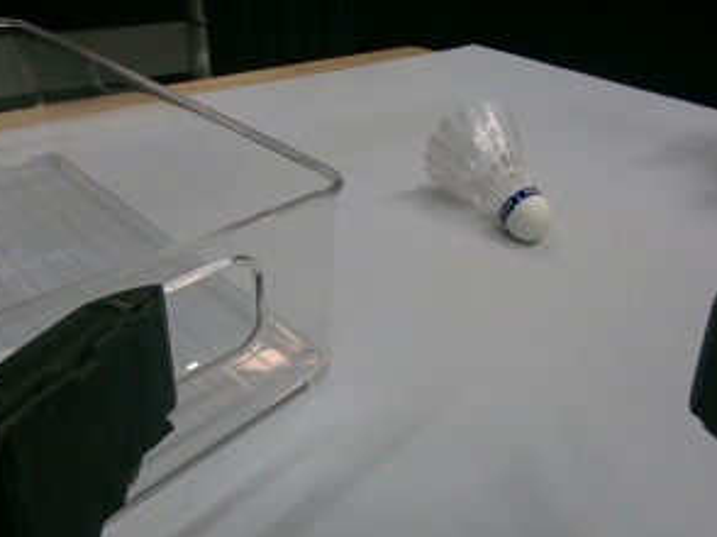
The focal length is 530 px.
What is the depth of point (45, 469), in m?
0.059
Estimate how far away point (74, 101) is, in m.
0.280
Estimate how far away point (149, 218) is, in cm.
27.0
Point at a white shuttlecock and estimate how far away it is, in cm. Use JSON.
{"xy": [474, 159], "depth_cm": 29.7}
